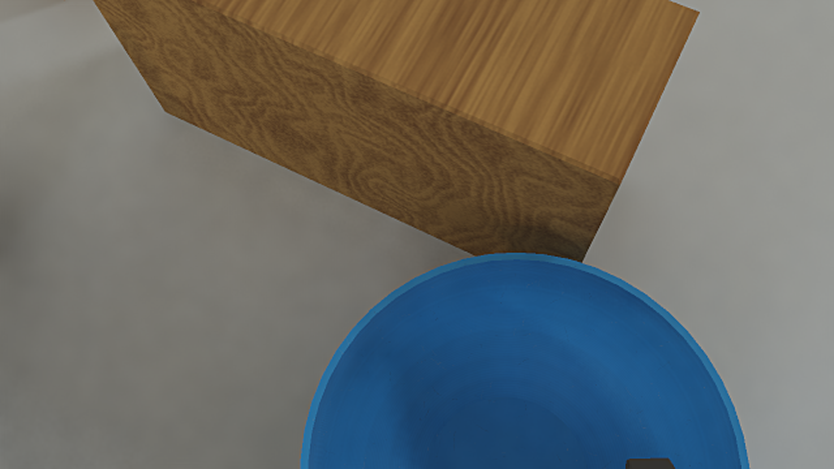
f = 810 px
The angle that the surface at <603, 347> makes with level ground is 58 deg.
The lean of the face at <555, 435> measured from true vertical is 90 deg.
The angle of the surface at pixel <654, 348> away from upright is 14 deg.
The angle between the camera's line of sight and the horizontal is 69 deg.
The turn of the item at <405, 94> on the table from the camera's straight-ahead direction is 58 deg.
